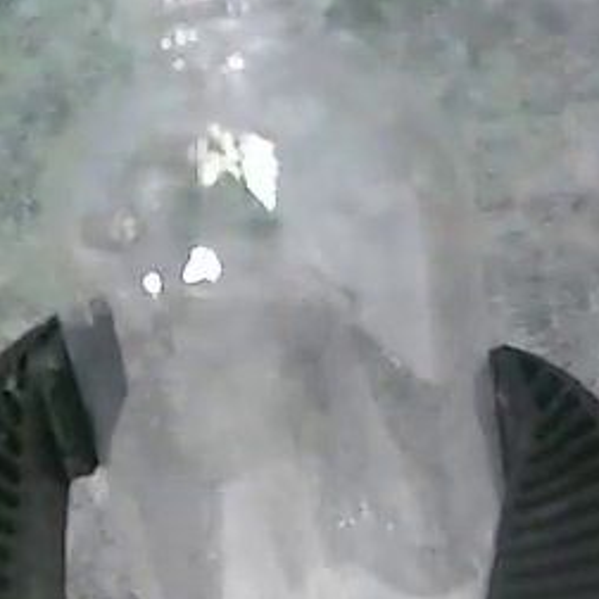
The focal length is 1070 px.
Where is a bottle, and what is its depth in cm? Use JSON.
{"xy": [267, 222], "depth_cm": 13.9}
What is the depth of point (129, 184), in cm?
14.0
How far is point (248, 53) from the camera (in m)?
0.137
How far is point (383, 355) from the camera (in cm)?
14.4
